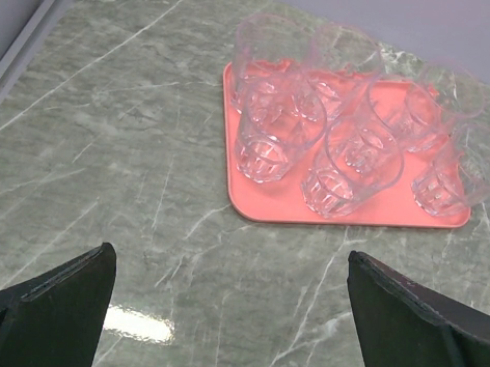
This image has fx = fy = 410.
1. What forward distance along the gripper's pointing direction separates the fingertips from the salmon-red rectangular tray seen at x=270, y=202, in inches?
Roughly 8.2 inches.
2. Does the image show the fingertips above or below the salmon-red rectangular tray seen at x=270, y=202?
In the image, the fingertips are below the salmon-red rectangular tray seen at x=270, y=202.
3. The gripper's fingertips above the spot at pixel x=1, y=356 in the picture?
Yes.
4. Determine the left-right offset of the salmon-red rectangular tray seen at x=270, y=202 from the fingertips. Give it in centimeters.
Roughly 2.9 centimeters to the right.
